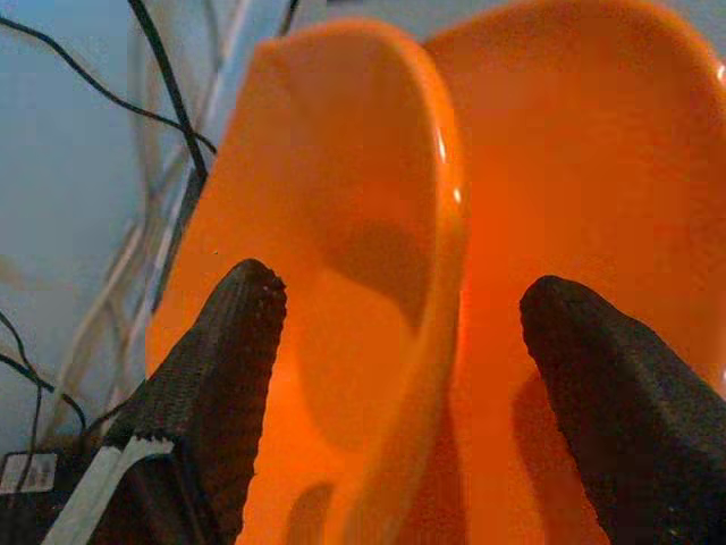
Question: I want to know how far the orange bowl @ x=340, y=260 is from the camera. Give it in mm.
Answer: 182 mm

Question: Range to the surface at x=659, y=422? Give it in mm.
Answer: 61 mm

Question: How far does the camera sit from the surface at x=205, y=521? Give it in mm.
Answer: 64 mm

